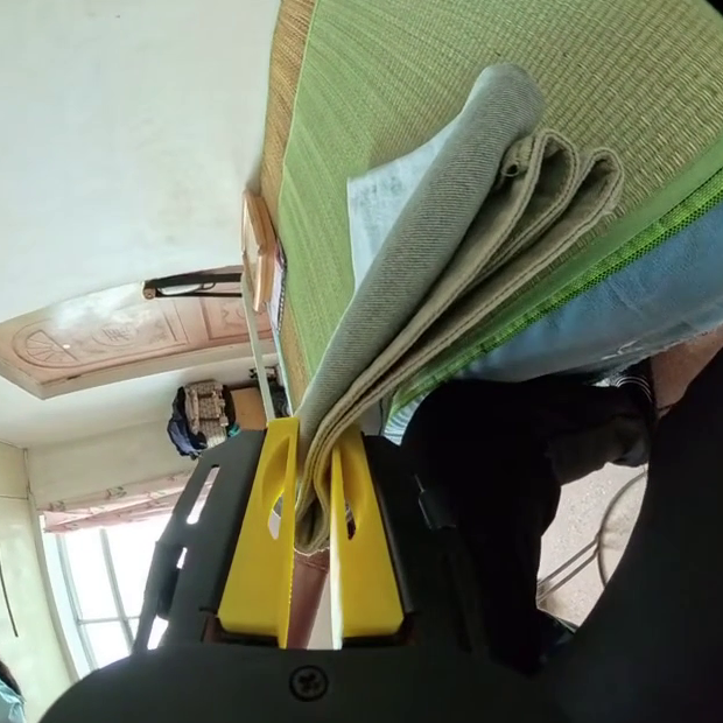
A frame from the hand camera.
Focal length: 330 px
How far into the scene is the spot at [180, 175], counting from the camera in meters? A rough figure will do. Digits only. 1.2
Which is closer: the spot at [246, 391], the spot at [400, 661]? spot at [400, 661]
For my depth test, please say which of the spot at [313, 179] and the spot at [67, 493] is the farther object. spot at [67, 493]
